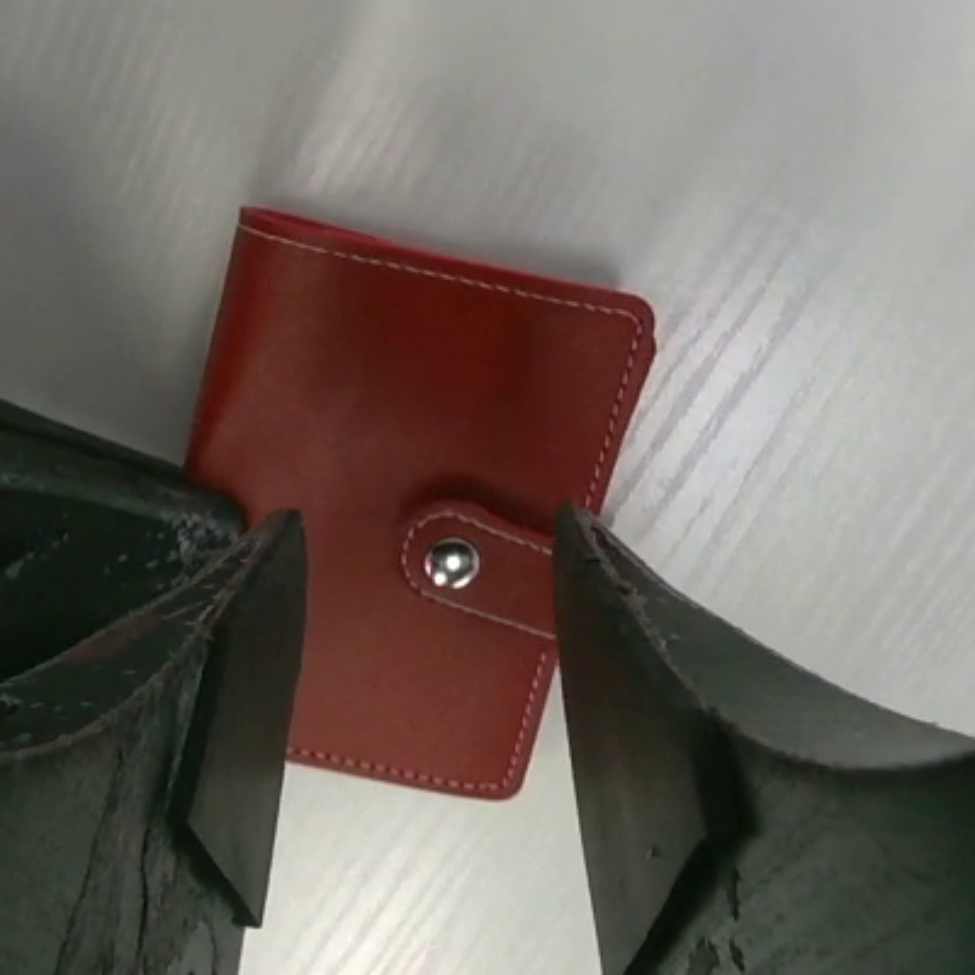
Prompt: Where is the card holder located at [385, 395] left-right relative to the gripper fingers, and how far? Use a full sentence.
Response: To be in line with the card holder, the fingertips should slide 0.3 inches left.

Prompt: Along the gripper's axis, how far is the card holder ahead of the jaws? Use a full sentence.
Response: The remaining forward travel before the fingers are even with the card holder is 1.1 inches.

